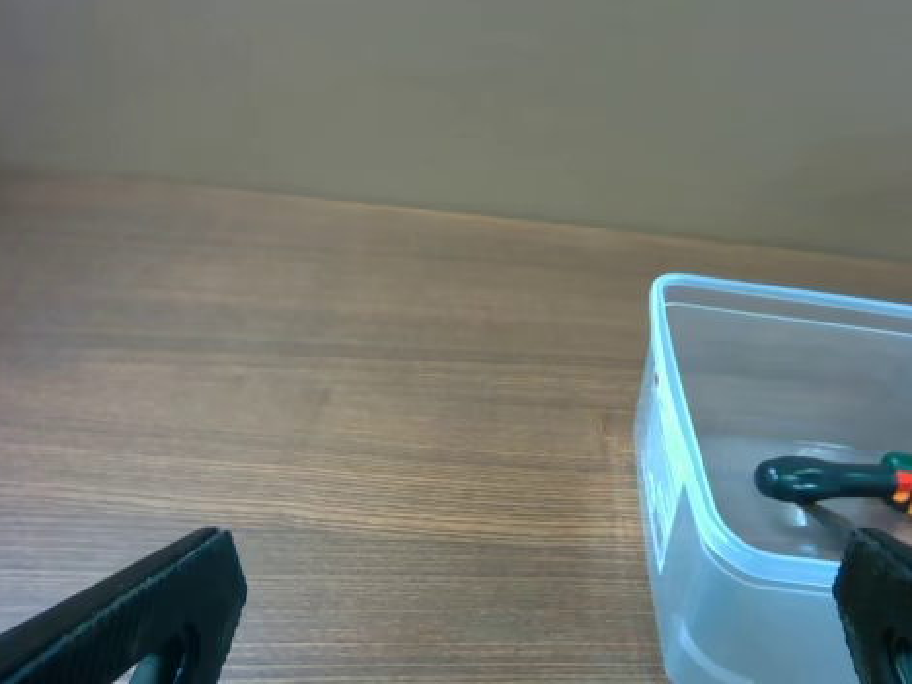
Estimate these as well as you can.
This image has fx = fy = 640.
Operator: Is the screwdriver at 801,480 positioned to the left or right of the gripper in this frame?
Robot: right
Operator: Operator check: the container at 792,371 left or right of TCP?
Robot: right
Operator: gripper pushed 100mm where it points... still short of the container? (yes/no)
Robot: yes
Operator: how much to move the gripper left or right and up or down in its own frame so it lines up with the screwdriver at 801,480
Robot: right by 127mm and down by 129mm
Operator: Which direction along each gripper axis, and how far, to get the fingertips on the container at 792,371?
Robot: right by 139mm, down by 102mm and forward by 240mm
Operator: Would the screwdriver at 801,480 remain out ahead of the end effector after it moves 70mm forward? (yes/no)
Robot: yes
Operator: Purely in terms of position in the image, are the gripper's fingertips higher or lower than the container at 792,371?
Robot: lower
